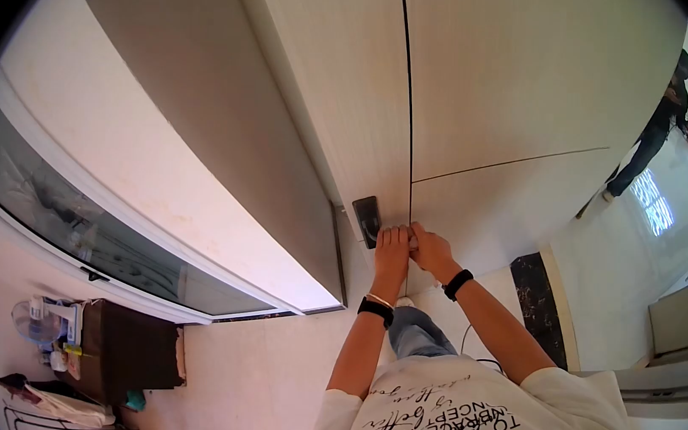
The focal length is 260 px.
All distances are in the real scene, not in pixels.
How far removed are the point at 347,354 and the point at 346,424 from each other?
13.0 cm

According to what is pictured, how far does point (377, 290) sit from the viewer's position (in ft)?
1.54

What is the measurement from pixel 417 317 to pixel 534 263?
100.7cm

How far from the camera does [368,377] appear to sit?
352 mm

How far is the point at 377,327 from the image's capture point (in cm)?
41.3

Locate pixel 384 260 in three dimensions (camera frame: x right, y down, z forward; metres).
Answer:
(0.082, 0.093, 0.528)

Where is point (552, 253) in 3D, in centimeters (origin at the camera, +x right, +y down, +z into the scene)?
(143.8, 21.6, 137.3)

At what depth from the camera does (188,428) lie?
1.32 metres

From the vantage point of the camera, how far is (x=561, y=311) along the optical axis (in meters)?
1.21

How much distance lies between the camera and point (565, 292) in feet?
4.07

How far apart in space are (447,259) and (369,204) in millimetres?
205

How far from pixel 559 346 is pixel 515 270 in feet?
2.09

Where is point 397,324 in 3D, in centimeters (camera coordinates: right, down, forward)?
(30.2, 62.0, 138.4)

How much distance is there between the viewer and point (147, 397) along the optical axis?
1479 millimetres

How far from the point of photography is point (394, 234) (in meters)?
0.56

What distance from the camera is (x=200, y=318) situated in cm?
173.5

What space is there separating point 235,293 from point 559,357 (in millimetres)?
2235
